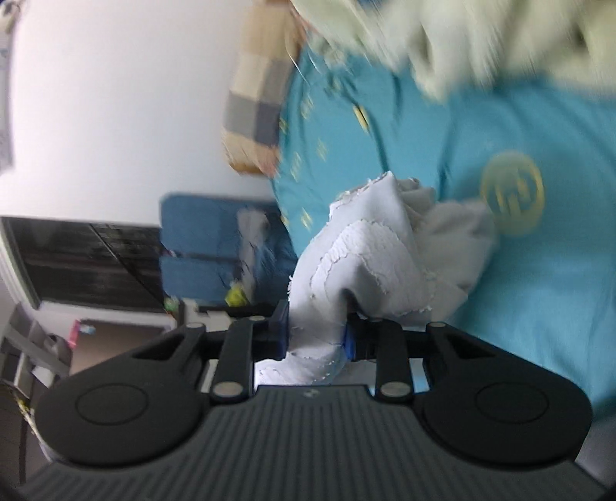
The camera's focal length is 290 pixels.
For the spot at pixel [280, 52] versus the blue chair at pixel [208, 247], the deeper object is the blue chair at pixel [208, 247].
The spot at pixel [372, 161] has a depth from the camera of forty-four centimetres.
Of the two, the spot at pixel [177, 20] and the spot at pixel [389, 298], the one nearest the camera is the spot at pixel [389, 298].
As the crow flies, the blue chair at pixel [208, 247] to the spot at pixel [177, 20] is one hundred twenty-two centimetres.
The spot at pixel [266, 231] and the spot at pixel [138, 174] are seventy-seven centimetres apart.
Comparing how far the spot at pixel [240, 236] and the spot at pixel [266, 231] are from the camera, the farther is the spot at pixel [240, 236].
